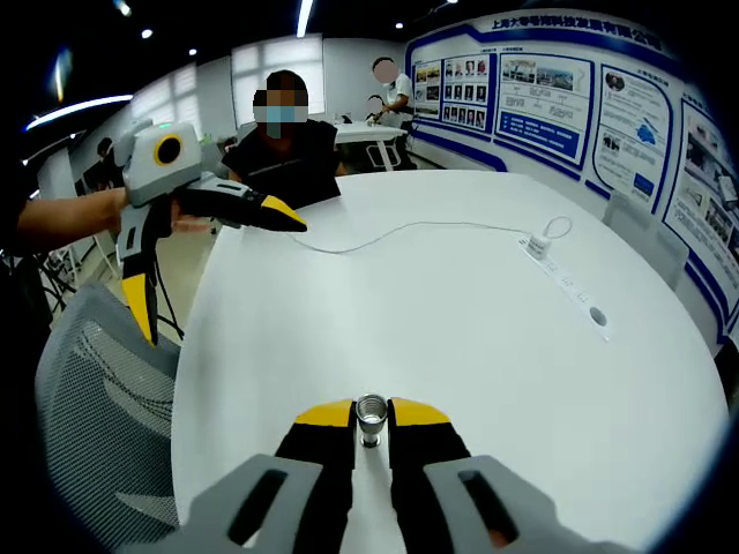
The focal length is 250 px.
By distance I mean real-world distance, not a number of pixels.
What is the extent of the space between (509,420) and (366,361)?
15.8 cm

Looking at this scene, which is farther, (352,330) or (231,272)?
(231,272)

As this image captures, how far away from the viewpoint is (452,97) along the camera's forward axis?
2.482 m

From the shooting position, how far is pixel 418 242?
40.2 centimetres

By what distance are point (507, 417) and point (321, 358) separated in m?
0.198

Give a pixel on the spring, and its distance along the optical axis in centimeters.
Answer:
(370, 411), 11.6 centimeters

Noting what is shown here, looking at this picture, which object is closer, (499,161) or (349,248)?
(349,248)

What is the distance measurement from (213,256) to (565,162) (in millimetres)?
2460

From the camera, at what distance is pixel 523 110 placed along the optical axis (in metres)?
1.580

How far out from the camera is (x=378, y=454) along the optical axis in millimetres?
168

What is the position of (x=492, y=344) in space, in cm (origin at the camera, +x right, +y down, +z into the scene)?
(13.5, 6.6, 24.8)

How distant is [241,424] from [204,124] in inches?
187.87

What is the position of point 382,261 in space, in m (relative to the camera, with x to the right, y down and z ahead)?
(0.013, -0.037, 0.363)

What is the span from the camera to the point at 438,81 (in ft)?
8.394

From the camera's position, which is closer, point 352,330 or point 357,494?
point 357,494

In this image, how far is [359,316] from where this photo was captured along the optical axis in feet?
0.932

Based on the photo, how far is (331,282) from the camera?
329 mm

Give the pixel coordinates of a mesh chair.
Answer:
(94, 382)

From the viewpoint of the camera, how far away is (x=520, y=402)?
0.193 m
